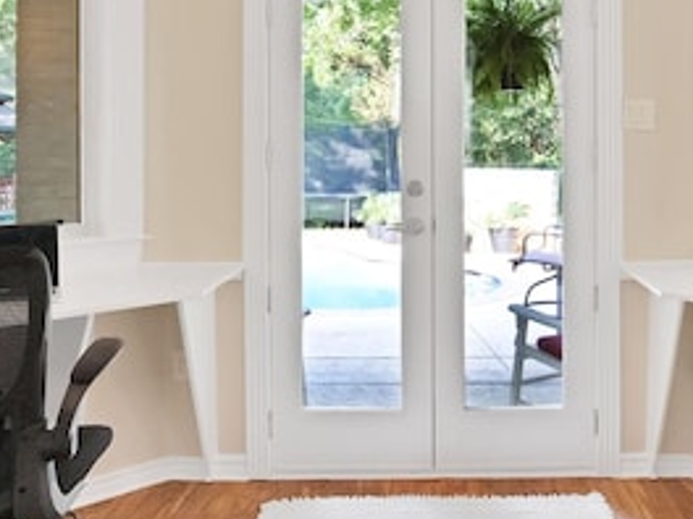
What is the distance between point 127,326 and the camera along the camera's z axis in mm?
3240

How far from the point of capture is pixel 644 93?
10.1 ft

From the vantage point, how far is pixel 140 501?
3222mm

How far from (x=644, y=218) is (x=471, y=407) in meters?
0.91

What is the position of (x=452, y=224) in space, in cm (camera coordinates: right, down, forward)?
(38, -13, 320)

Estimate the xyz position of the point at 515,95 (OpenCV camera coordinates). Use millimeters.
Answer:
(599, -578, 3132)

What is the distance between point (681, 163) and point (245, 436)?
1816 millimetres

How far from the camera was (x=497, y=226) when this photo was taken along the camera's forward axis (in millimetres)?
3202

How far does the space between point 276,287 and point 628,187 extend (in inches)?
50.7

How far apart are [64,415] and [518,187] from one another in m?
1.74

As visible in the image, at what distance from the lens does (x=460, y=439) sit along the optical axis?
3.29 meters

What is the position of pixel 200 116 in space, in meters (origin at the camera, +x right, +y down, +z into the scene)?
(-0.50, -0.51, 3.24)

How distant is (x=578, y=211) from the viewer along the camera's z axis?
3.16 meters

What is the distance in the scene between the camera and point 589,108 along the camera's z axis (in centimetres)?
310

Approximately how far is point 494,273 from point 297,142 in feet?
2.74

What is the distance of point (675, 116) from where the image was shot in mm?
3072

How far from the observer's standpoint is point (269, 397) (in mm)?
3330

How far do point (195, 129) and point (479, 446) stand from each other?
1502mm
